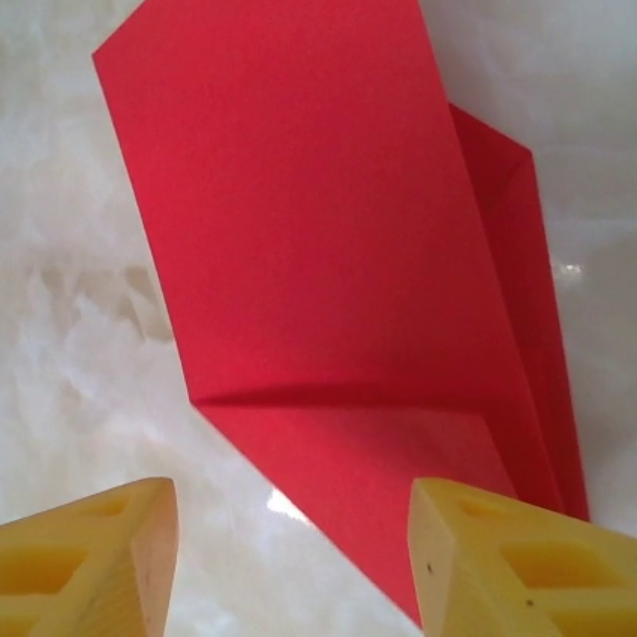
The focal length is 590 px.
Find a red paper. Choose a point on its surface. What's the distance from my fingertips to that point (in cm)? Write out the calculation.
Where the fingertips would meet: at (295, 506), depth ≈ 9.3 cm
Red paper: at (358, 348), depth ≈ 11.2 cm
Forward = object depth − fingertip depth = 11.2 − 9.3 = 1.9 cm
Right of the fingertips ≈ 1.2 cm
Down from the fingertips ≈ -2.3 cm
Total distance = √(forward² + right² + down²) = √(1.9² + 1.2² + (-2.3)²) = 3.2 cm
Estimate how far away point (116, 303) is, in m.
0.170
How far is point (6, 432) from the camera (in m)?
0.198
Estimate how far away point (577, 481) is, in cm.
11.3
